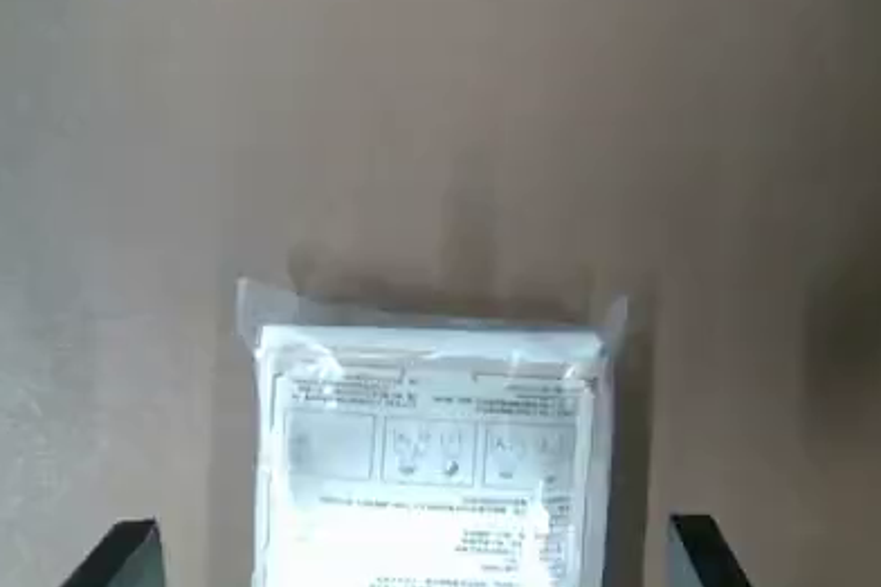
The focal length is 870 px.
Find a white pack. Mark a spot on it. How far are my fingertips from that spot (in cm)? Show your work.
Where the fingertips would meet: at (422, 527), depth ≈ 15.6 cm
White pack: at (434, 453), depth ≈ 18.4 cm
Forward = object depth − fingertip depth = 18.4 − 15.6 = 2.8 cm
Right of the fingertips ≈ 0.1 cm
Down from the fingertips ≈ -0.6 cm
Total distance = √(forward² + right² + down²) = √(2.8² + 0.1² + (-0.6)²) = 2.9 cm
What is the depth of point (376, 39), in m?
0.195
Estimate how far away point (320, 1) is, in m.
0.195
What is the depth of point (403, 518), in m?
0.184
